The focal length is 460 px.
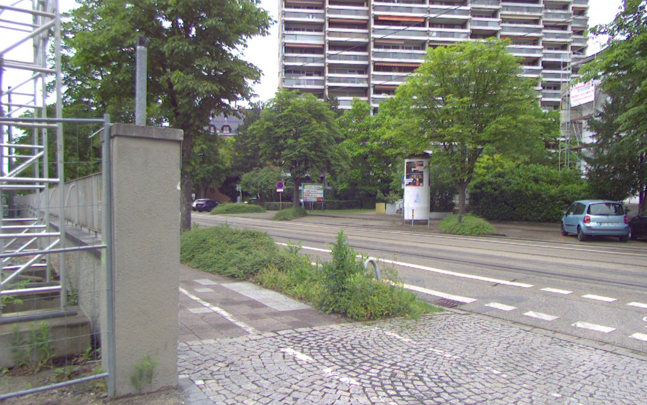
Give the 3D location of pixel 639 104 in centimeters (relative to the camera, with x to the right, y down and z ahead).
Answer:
(1218, -362, 1842)

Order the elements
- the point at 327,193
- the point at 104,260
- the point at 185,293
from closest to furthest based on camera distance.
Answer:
the point at 104,260 < the point at 185,293 < the point at 327,193

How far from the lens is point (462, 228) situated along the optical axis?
22692 millimetres

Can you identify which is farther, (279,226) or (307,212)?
(307,212)

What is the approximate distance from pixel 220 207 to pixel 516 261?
4104 cm

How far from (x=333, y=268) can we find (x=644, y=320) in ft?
14.1

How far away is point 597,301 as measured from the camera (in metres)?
7.52

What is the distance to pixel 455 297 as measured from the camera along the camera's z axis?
806cm

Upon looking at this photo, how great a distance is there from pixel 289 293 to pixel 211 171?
194 feet

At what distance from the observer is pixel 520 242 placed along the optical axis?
1659cm

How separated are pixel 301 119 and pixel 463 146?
1692cm

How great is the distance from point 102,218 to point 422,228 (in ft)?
71.5

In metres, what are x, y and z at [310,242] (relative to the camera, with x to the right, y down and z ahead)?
(-0.45, 1.35, 16.10)

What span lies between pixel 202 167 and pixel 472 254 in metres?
52.1

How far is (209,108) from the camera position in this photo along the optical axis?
52.6 feet

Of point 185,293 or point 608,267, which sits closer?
point 185,293

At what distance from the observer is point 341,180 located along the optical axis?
51.9 metres

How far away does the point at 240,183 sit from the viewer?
192ft

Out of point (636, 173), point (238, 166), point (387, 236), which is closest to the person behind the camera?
point (387, 236)

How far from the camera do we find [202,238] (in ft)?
37.8

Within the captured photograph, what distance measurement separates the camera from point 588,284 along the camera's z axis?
8.76 metres

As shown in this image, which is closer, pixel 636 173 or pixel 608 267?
pixel 608 267

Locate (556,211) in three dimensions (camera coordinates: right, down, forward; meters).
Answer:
(12.98, 0.50, 26.40)
